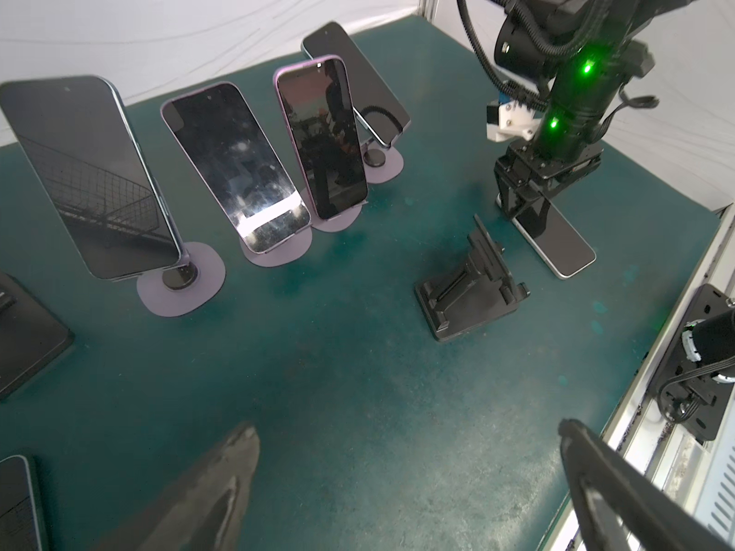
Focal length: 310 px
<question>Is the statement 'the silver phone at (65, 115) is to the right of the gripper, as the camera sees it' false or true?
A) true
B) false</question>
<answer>B</answer>
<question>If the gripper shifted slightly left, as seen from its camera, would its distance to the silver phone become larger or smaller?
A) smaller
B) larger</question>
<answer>A</answer>
